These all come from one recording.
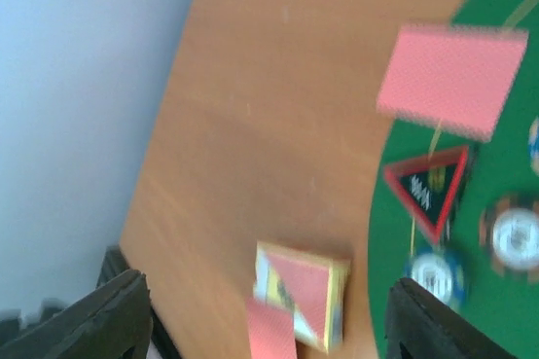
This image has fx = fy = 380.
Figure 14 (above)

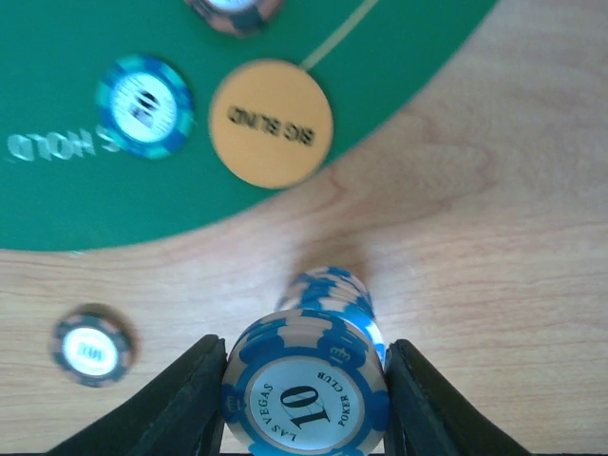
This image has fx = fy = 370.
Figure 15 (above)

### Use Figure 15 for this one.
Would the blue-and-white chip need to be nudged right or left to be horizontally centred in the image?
right

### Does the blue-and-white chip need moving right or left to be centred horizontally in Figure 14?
left

